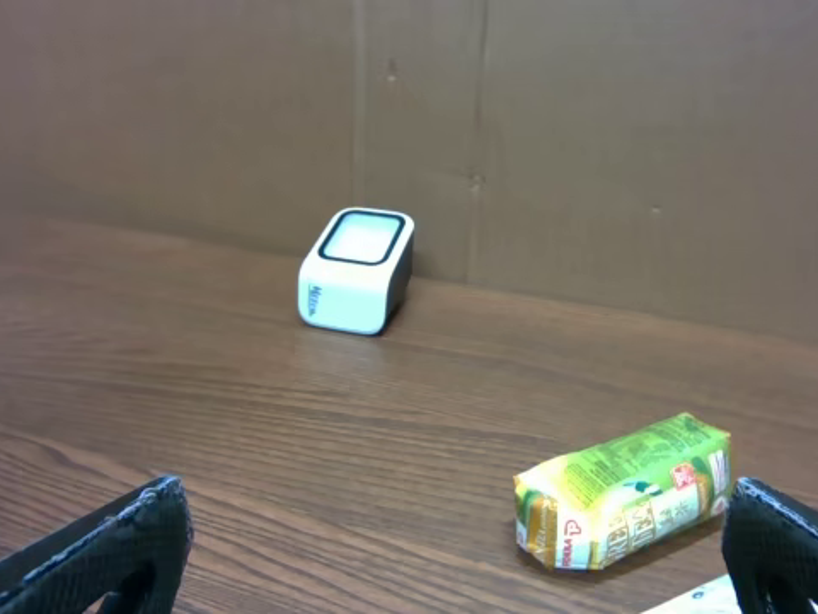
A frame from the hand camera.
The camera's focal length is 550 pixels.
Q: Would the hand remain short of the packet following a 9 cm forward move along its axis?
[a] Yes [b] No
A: a
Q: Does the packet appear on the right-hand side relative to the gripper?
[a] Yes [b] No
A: a
